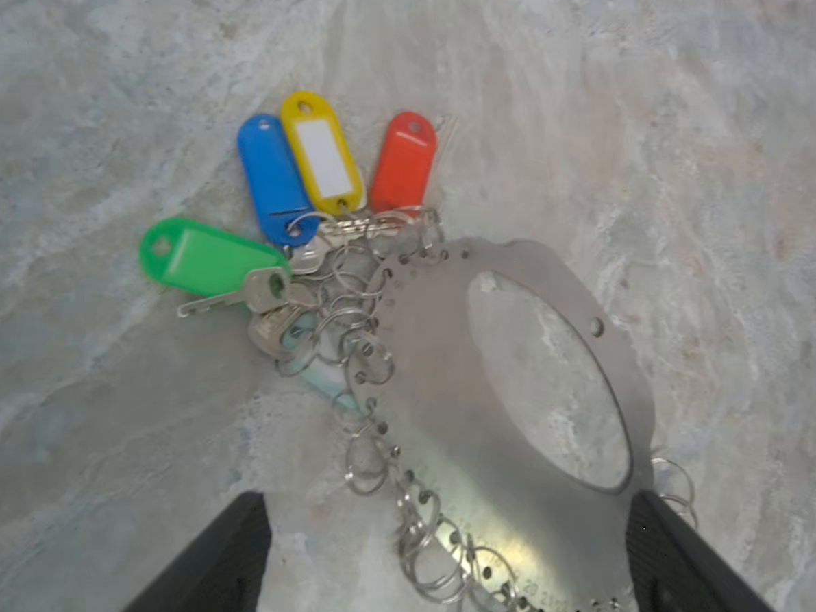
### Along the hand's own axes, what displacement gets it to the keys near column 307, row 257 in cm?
left: 5.1 centimeters / up: 0.8 centimeters / forward: 9.4 centimeters

